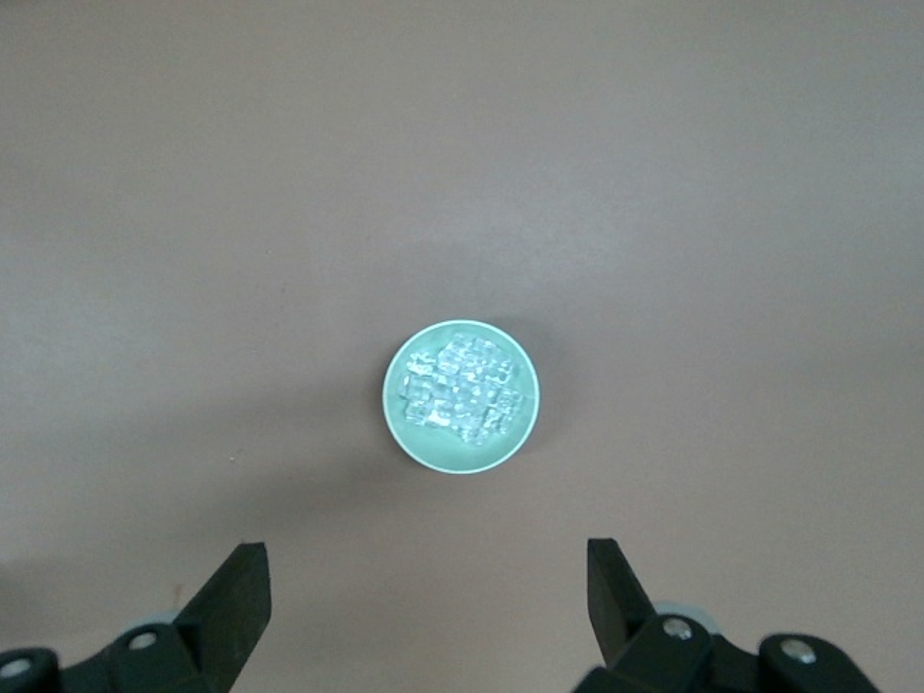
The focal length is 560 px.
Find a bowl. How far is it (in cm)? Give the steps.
Position in the image: (462, 456)
Edges: (383, 397), (540, 397)
Size in the image = 540 - 383 = 157 px
Actual size ~ 13.7 cm
Distance = focal length * actual size / size in the image = 560 * 13.7 / 157 = 48.9 cm
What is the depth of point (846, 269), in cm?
53.7
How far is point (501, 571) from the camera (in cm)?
55.2
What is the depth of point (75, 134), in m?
0.51
